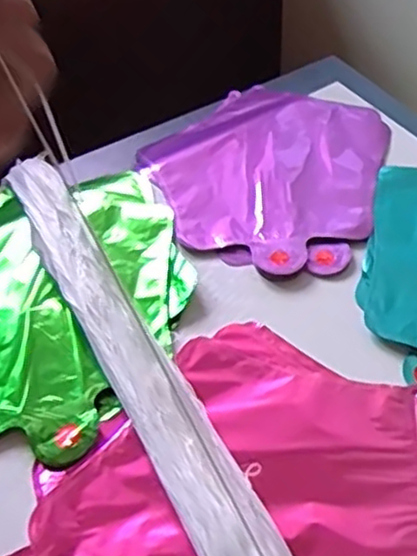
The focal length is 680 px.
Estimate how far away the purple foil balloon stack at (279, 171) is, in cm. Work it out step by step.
Endpoints: (137, 160), (386, 160)
Actual span ≈ 23.0 cm
Apparent span = 386 − 137 = 249 px
Distance from the camera = focal length × actual span / apparent span = 680 × 23.0 / 249 = 62.8 cm
